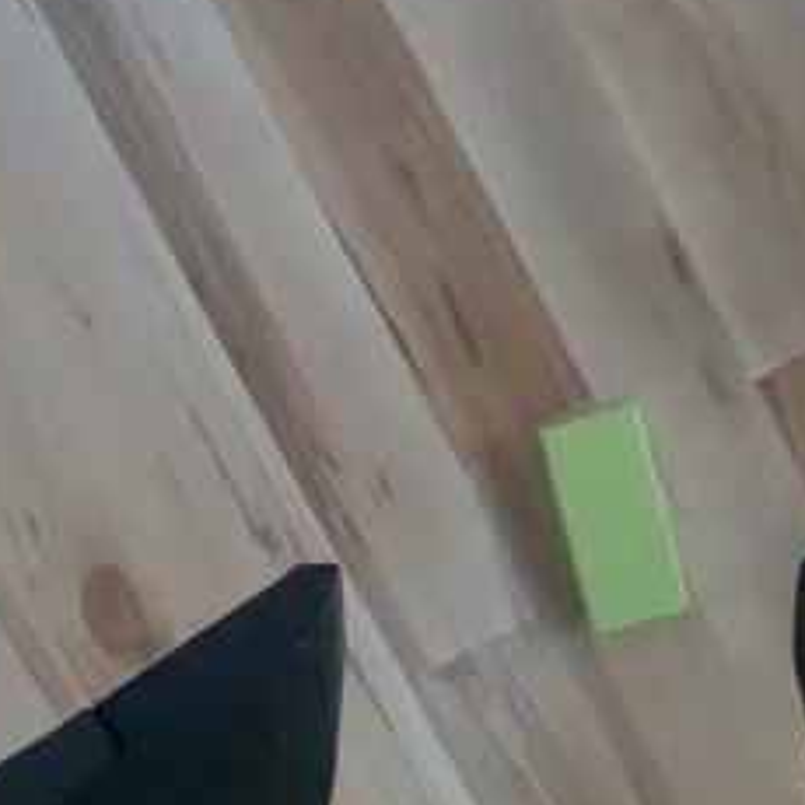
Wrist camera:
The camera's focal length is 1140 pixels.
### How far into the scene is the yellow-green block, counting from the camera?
Roughly 32 centimetres from the viewpoint.

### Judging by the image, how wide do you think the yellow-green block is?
3 centimetres, roughly.

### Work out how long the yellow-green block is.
around 6 centimetres

